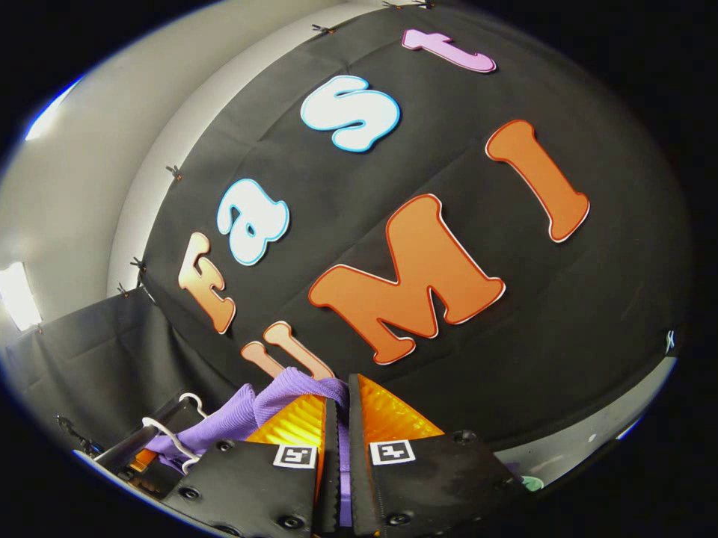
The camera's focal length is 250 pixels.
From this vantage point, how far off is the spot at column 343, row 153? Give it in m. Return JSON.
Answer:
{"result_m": 0.492}
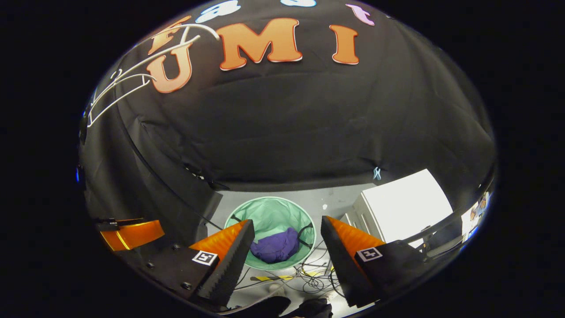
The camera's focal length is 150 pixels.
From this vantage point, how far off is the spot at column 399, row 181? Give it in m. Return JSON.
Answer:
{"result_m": 0.509}
